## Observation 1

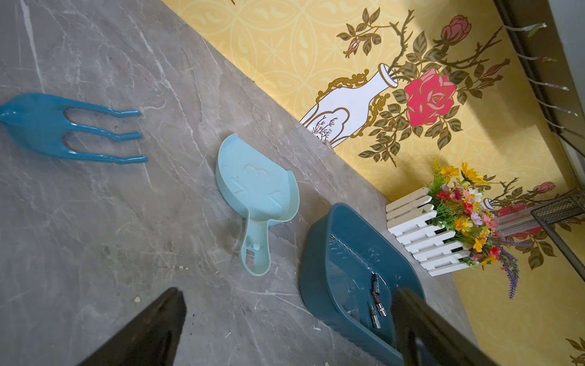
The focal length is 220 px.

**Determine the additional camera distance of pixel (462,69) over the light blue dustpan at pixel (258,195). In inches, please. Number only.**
5

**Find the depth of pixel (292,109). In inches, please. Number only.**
22

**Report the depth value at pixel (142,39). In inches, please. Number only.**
13

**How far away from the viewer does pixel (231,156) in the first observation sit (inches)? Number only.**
13

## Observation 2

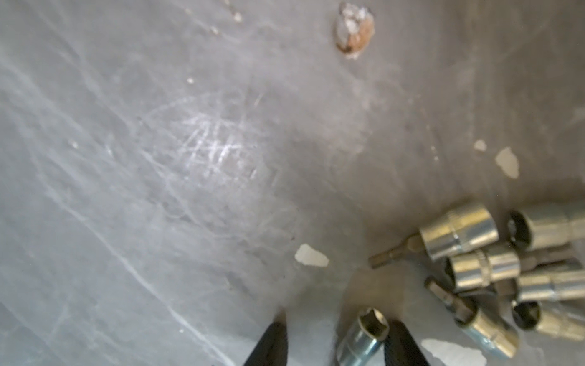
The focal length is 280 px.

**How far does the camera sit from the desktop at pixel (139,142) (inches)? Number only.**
3

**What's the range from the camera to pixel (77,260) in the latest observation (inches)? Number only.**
4

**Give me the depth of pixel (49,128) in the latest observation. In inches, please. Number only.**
3

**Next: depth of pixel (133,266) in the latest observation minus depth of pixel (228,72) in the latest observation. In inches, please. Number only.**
1

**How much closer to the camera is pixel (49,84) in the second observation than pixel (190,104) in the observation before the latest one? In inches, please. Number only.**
10

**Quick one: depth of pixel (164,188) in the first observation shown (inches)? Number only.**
10

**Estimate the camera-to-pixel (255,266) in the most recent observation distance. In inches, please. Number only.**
3

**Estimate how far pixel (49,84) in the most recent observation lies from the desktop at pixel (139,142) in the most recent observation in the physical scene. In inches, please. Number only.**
1

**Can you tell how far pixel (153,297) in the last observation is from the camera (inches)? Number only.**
4

